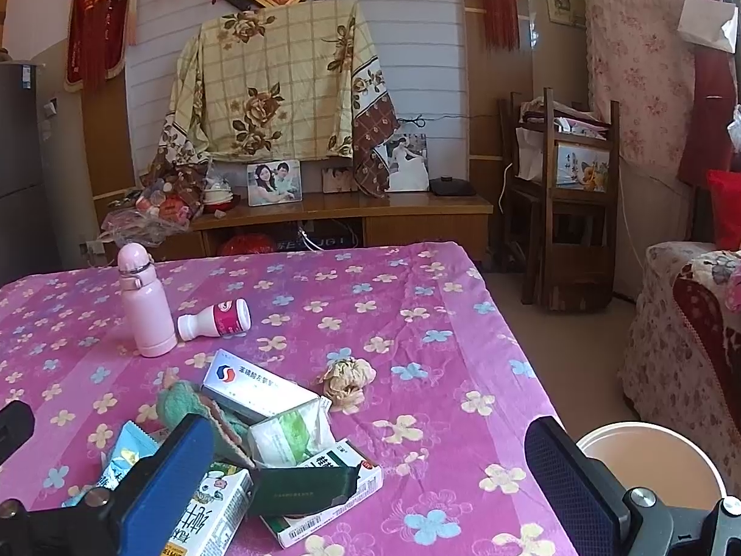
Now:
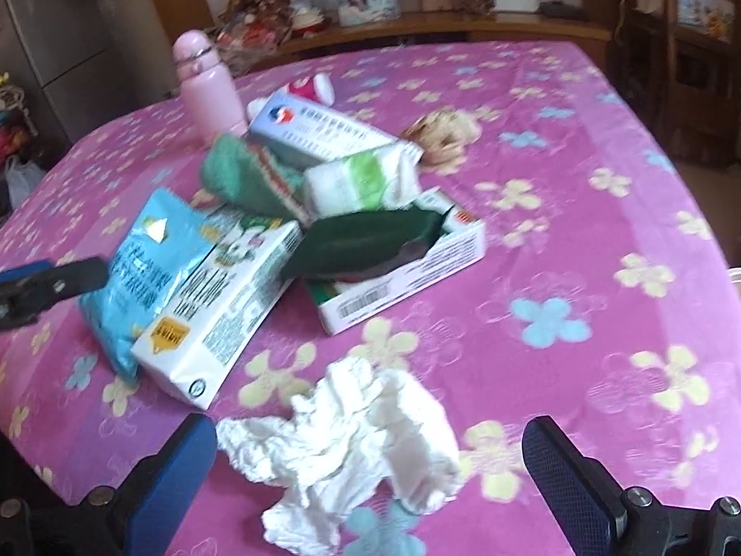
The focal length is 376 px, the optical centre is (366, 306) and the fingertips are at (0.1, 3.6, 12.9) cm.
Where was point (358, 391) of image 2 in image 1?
out of view
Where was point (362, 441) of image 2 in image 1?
out of view
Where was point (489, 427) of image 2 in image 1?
out of view
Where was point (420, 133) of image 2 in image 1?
[329, 381]
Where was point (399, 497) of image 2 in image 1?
out of view
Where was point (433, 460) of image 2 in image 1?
out of view
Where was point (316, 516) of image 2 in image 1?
out of view
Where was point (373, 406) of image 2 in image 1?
out of view
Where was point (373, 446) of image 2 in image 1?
out of view
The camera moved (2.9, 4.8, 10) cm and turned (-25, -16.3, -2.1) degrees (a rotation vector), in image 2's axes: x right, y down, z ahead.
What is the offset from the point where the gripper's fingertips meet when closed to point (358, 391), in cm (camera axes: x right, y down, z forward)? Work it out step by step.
Match in image 1: out of view, so can't triangulate
Depth by eye: about 14.1 cm
Right of the camera = (x - centre x) * depth / focal length = (358 - 366) * 14.1 / 376 = -0.3 cm
Down from the camera = (y - centre y) * depth / focal length = (391 - 306) * 14.1 / 376 = 3.2 cm
Offset = (right, down, depth) - fingertips = (-0.3, 3.2, 14.1) - (0.1, 3.6, 12.9) = (-0.4, -0.4, 1.2) cm
Between the fingers? maybe
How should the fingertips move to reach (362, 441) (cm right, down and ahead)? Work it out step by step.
Match in image 1: out of view, so can't triangulate
Depth by eye: about 13.3 cm
Right of the camera: about -0.2 cm
Down from the camera: about 5.0 cm
Offset = (right, down, depth) - fingertips = (-0.2, 5.0, 13.3) - (0.1, 3.6, 12.9) = (-0.3, 1.4, 0.4) cm
Between the fingers? maybe
